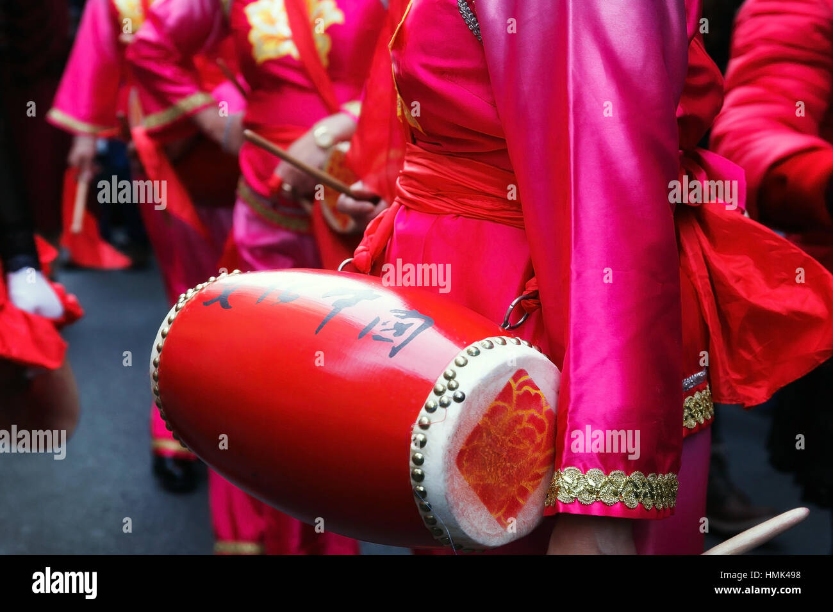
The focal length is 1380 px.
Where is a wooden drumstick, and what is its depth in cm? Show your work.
Pixel: (303, 165)
Edges: (243, 132), (378, 200)
Span in the image = sqrt((378 - 243)**2 + (200 - 132)**2) = 151 px
Actual span ~ 20.0 cm
Distance = focal length * actual span / span in the image = 1380 * 20.0 / 151 = 182.8 cm
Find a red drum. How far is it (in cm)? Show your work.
Pixel: (361, 406)
Edges: (157, 340), (550, 467)
Span in the image = sqrt((550 - 157)**2 + (467 - 340)**2) = 413 px
Actual span ~ 31.2 cm
Distance = focal length * actual span / span in the image = 1380 * 31.2 / 413 = 104.3 cm
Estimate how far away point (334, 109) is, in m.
2.205
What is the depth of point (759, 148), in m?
1.556
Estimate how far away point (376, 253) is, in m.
1.285
